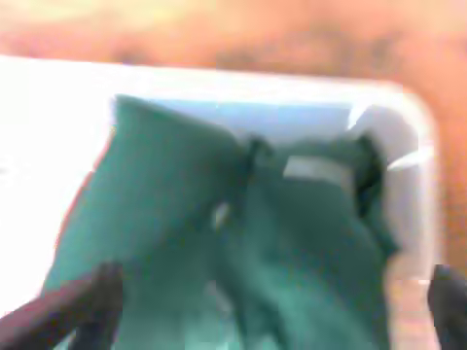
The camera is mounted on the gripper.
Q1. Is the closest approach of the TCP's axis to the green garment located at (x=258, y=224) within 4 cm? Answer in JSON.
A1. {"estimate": true}

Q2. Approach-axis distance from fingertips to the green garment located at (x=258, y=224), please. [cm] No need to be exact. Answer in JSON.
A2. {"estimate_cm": 6}

